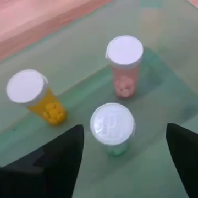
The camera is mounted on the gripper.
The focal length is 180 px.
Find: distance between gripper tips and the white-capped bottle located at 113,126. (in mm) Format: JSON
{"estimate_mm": 8}
